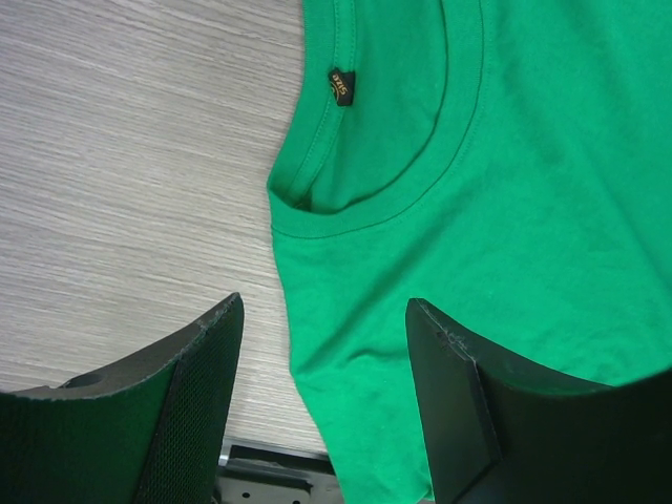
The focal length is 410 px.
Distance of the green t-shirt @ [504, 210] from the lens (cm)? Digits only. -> 24.8
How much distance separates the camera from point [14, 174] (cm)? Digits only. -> 22.9
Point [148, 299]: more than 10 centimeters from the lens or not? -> Yes
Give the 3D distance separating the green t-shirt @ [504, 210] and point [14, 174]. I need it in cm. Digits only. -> 28.4
